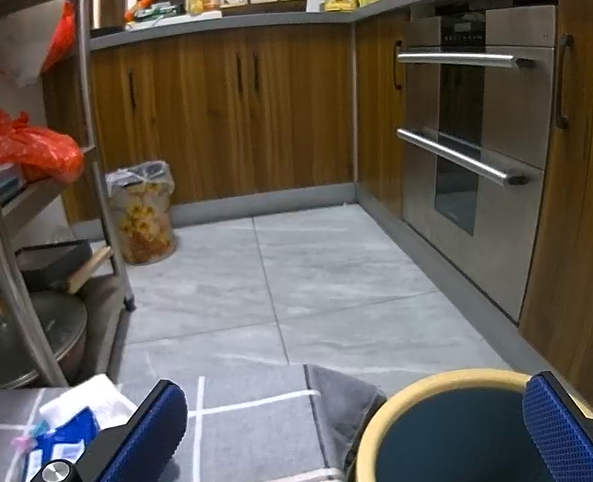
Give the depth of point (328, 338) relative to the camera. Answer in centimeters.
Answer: It's about 93.5 cm away.
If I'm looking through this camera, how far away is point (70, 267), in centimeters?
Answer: It's about 85.0 cm away.
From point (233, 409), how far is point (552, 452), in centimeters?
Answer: It comes to 42.3 cm.
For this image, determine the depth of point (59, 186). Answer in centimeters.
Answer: About 66.6 cm.
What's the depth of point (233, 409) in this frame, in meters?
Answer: Point (233, 409) sits about 0.452 m away.
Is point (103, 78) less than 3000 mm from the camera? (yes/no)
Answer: yes
